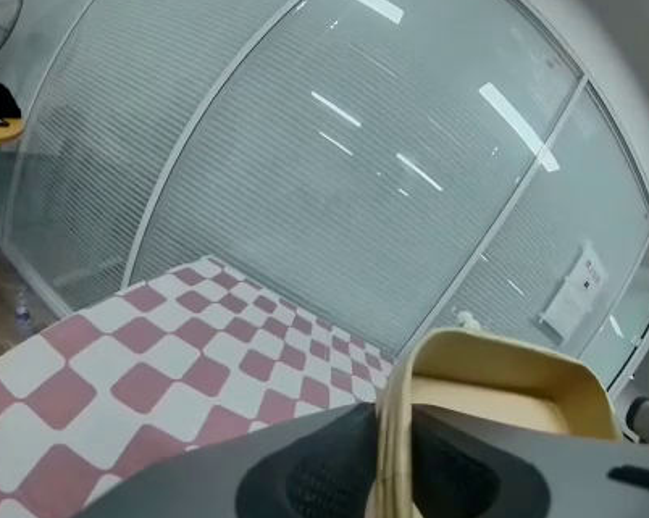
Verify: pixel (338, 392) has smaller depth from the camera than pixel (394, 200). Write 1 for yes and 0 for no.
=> 1
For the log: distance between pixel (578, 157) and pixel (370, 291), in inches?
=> 44.7 inches
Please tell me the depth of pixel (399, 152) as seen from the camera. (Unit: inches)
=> 29.8 inches
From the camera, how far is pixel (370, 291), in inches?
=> 33.4 inches
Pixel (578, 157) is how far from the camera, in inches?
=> 26.8 inches
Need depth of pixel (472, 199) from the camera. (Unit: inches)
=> 30.2 inches
